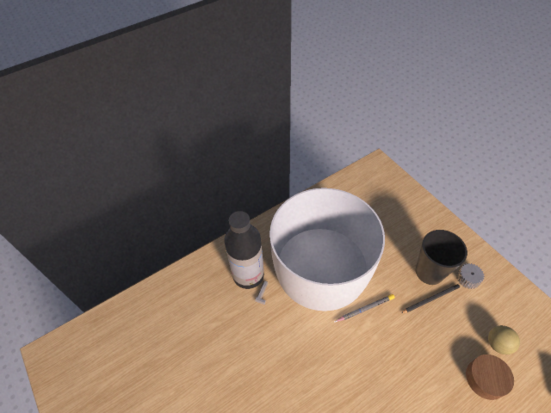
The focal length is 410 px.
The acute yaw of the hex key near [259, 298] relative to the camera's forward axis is 23 deg.
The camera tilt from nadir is 36 deg.
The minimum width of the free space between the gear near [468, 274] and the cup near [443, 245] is 0.7 inches.
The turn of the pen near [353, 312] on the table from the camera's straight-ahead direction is 69 deg.
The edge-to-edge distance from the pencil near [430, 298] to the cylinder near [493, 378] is 4.1 inches.
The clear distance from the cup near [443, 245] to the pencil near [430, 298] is 0.6 inches.
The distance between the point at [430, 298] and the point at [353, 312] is 5.2 inches.
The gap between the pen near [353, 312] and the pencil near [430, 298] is 0.9 inches.
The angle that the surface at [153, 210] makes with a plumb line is 0 deg.
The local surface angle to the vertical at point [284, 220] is 2 deg.
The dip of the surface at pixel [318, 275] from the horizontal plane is 0 deg.
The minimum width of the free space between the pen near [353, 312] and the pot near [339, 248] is 0.5 inches.
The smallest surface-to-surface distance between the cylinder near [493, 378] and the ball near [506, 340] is 0.4 inches.
